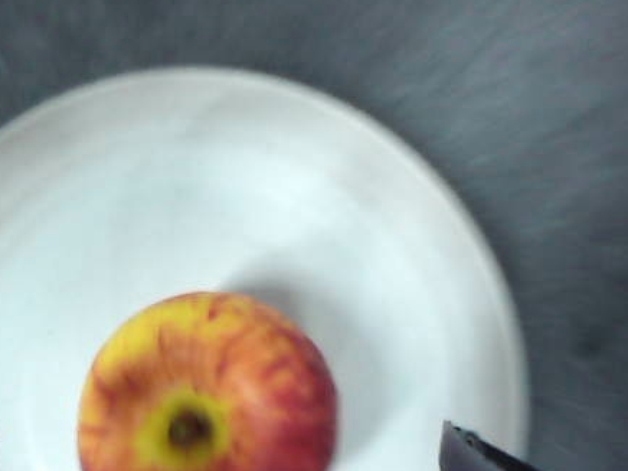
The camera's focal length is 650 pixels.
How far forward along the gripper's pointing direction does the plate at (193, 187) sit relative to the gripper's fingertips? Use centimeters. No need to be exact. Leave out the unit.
11

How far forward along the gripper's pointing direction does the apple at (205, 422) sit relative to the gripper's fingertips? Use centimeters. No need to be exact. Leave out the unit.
2

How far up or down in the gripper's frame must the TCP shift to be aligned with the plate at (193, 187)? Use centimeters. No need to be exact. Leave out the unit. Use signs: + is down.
-3

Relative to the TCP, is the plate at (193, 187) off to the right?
No

